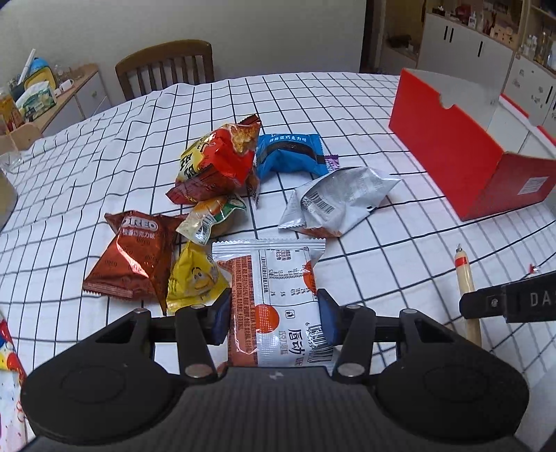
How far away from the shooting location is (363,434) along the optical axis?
0.037m

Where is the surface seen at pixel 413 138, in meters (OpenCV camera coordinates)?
(0.190, -0.130, 0.308)

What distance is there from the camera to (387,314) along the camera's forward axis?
0.191m

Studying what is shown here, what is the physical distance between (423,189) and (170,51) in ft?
3.411

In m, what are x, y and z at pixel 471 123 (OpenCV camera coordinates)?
(0.205, -0.113, 0.197)

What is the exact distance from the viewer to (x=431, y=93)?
0.243 meters

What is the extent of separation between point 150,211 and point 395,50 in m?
2.947

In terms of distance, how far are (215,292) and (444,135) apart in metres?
0.298

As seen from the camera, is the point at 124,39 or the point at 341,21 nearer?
the point at 124,39

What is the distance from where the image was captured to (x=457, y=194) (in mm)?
246

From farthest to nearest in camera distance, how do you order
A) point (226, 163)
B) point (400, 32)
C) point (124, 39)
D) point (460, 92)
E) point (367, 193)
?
point (400, 32) > point (124, 39) > point (460, 92) > point (367, 193) > point (226, 163)

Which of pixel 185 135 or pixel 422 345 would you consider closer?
pixel 422 345

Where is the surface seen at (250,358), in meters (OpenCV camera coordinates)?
(-0.012, 0.060, 0.112)

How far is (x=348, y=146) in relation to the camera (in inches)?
12.85

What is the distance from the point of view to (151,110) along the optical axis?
40.4 cm

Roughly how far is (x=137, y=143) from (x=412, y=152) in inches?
16.23

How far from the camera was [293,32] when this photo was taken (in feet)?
2.984

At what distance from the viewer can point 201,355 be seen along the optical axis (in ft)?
0.218

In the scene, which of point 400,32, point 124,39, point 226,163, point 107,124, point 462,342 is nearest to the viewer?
point 462,342

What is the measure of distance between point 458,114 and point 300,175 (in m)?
0.201

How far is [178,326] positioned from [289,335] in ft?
0.186

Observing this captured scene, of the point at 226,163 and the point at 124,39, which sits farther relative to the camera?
the point at 124,39

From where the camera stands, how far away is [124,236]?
0.610 ft
